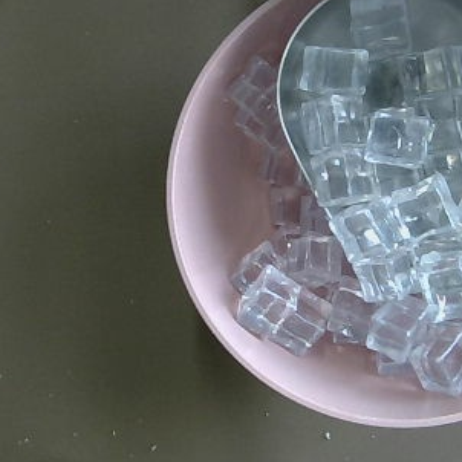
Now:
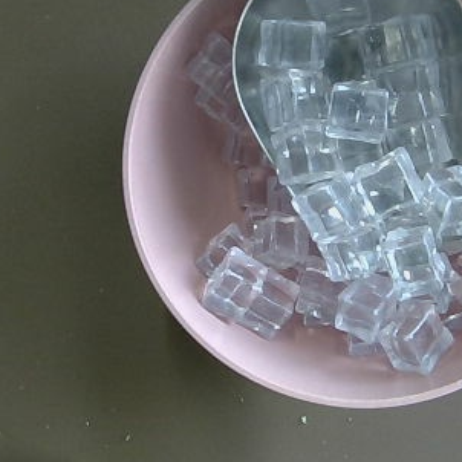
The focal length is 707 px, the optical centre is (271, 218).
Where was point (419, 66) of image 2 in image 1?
[459, 95]
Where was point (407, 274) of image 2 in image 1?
[440, 297]
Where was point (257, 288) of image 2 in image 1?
[291, 305]
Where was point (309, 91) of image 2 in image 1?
[349, 115]
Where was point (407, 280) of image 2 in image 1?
[440, 303]
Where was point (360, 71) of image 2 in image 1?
[399, 98]
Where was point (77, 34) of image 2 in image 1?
[116, 51]
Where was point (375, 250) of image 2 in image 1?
[409, 272]
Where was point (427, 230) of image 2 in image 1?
[461, 255]
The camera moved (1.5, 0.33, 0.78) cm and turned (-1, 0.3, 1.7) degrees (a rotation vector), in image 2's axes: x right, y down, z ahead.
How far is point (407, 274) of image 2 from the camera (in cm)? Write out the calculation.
Same point in image 1: (440, 297)
Lens distortion: small
Without the rotation = (440, 297) rotated by (1, -0.3, -1.7) degrees = (438, 279)
Parallax in x = 438 - 407 = 31 px
Pixels from centre = 438 - 271 = 167 px
Depth = (focal length * move right - pixels from centre * move ahead) / parallax = (707 * 1.5 - 167 * 0.78) / 31 = (1060.5 - 130.26) / 31 = 930.24 / 31 = 30.0 cm
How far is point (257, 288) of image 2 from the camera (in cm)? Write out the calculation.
Same point in image 1: (291, 305)
Lens distortion: small
Without the rotation = (291, 305) rotated by (1, -0.3, -1.7) degrees = (290, 292)
Parallax in x = 290 - 257 = 33 px
Pixels from centre = 290 - 271 = 19 px
Depth = (focal length * move right - pixels from centre * move ahead) / parallax = (707 * 1.5 - 19 * 0.78) / 33 = (1060.5 - 14.82) / 33 = 1045.68 / 33 = 31.7 cm
